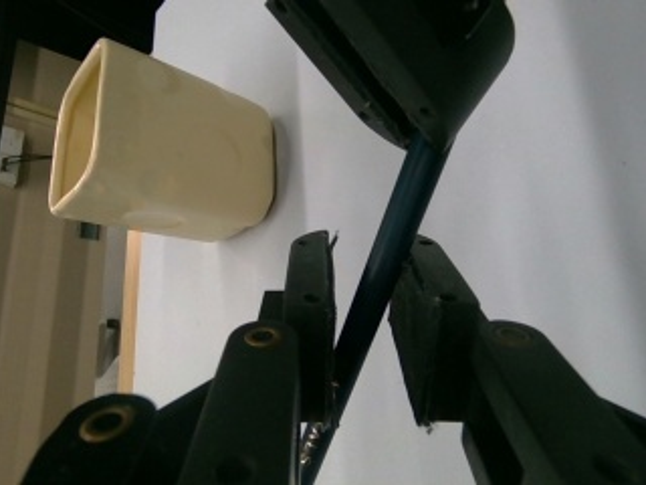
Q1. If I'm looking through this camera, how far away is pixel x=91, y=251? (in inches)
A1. Around 55.5 in.

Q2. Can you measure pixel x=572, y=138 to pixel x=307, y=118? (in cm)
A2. Roughly 15.0 cm.

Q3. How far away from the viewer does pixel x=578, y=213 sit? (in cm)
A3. Its depth is about 15.0 cm.

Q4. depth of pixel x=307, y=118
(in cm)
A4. 26.3 cm or so.

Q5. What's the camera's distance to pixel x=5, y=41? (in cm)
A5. The camera is 101.8 cm from pixel x=5, y=41.

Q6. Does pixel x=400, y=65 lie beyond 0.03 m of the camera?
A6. yes

